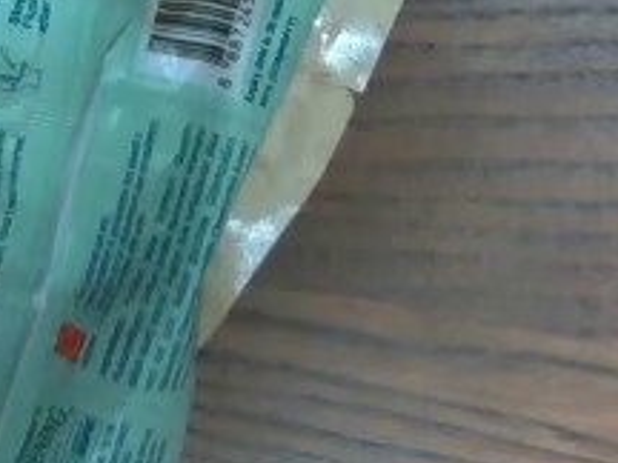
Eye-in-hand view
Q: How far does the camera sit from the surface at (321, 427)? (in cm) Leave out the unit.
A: 18.7
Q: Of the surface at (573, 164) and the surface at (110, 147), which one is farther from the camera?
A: surface at (573, 164)
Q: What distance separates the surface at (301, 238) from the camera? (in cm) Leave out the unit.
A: 17.5
